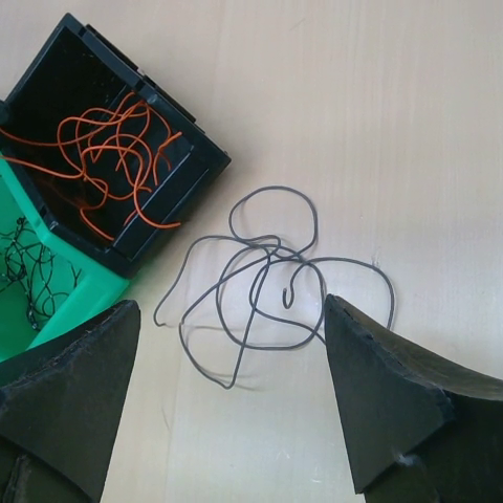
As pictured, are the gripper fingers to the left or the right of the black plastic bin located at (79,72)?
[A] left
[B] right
B
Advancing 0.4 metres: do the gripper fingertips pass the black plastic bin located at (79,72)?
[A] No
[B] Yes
B
